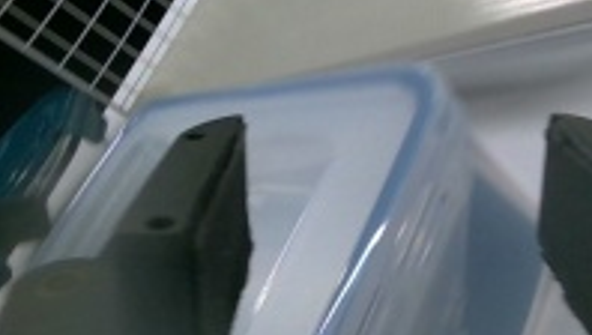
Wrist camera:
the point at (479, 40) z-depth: 238mm
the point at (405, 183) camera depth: 135mm
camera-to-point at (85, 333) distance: 73mm
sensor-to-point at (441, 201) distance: 141mm
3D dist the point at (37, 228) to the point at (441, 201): 232mm
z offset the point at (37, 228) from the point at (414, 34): 51mm
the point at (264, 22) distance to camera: 393mm
